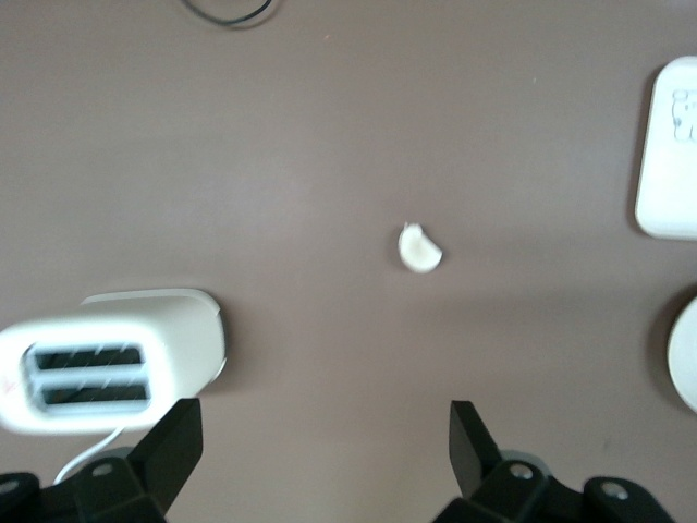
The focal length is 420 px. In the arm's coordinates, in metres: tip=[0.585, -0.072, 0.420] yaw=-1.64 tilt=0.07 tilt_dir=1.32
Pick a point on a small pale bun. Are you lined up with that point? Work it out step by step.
Small pale bun: at (419, 248)
Spot straight below the gripper: (366, 287)
Error right in the picture ~ 0.073 m
Error up in the picture ~ 0.053 m
Picture right, in the arm's axes = (cos(yaw), sin(yaw)) = (cos(-1.64), sin(-1.64)) = (-0.069, -0.998)
Picture up, in the arm's axes = (-sin(yaw), cos(yaw)) = (0.998, -0.069)
Move = error right * picture right + error up * picture up = 0.073 * (-0.069, -0.998) + 0.053 * (0.998, -0.069) = (0.048, -0.077) m
Goal = tip + move = (0.585, -0.072) + (0.048, -0.077) = (0.633, -0.149) m
Distance to move = sqrt(0.048**2 + (-0.077)**2) = 0.091 m
Lined up (within 0.02 m)? 0.091 >= 0.02, so no
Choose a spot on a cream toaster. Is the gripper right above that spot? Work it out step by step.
Cream toaster: at (110, 361)
Spot straight below the gripper: (366, 287)
Error right in the picture ~ -0.285 m
Error up in the picture ~ -0.064 m
Picture right, in the arm's axes = (cos(yaw), sin(yaw)) = (cos(-1.64), sin(-1.64)) = (-0.069, -0.998)
Picture up, in the arm's axes = (-sin(yaw), cos(yaw)) = (0.998, -0.069)
Move = error right * picture right + error up * picture up = -0.285 * (-0.069, -0.998) + (-0.064) * (0.998, -0.069) = (-0.044, 0.289) m
Goal = tip + move = (0.585, -0.072) + (-0.044, 0.289) = (0.541, 0.217) m
Distance to move = sqrt((-0.044)**2 + 0.289**2) = 0.292 m
Lined up (within 0.02 m)? 0.292 >= 0.02, so no
